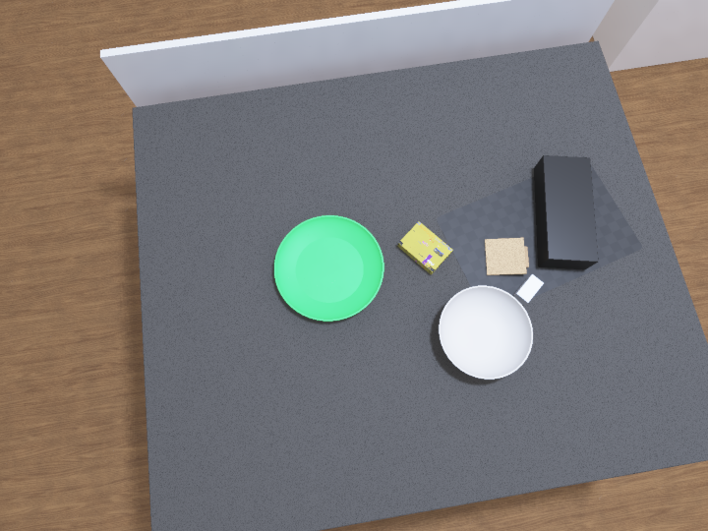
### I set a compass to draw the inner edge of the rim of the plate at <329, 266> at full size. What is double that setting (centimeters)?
24.0

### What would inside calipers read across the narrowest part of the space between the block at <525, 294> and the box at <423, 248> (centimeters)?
16.8

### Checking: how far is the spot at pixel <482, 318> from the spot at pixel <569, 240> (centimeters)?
25.5

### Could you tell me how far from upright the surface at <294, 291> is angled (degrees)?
68

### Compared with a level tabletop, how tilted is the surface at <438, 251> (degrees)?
0

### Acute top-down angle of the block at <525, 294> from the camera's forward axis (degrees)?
42

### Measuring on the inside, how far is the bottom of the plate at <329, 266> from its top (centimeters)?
2.3

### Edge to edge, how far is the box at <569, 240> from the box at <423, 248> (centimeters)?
19.8

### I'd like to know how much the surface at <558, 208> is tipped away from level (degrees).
0

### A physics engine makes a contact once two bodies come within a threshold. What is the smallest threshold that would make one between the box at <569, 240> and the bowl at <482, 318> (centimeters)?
11.3

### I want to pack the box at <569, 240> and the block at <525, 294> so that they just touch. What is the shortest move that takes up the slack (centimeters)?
3.6

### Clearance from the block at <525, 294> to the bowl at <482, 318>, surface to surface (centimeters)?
2.5

